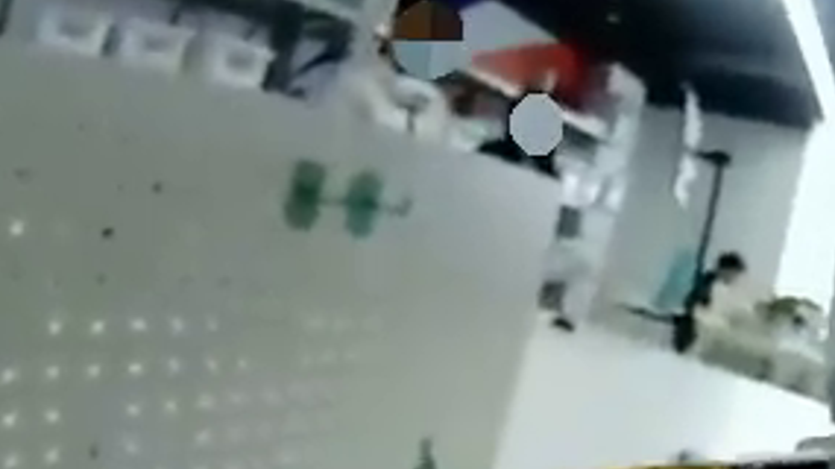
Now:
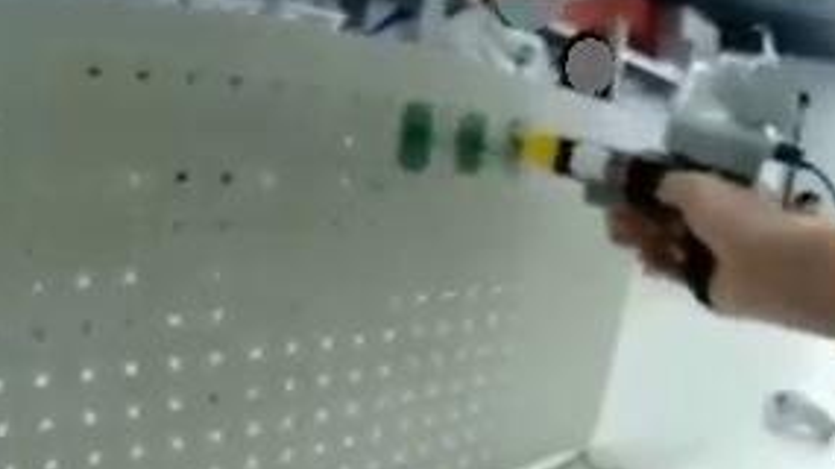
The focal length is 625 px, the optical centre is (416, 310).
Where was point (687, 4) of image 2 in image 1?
[616, 59]
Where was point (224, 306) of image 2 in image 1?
[101, 361]
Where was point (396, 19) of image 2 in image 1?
[324, 59]
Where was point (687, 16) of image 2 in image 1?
[615, 71]
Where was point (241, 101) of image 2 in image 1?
[127, 154]
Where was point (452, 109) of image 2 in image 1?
[340, 169]
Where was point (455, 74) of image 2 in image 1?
[346, 133]
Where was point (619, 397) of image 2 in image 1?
[516, 454]
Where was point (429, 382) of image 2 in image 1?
[311, 442]
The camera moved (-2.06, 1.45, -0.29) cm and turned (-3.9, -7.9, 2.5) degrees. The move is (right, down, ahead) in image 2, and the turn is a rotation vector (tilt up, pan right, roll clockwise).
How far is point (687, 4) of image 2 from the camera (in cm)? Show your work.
Same point in image 1: (616, 59)
Lens distortion: too large to triangulate
Estimated depth ≈ 423.3 cm
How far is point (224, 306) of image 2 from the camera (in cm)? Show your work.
Same point in image 1: (101, 361)
Lens distortion: too large to triangulate
Estimated depth ≈ 34.1 cm
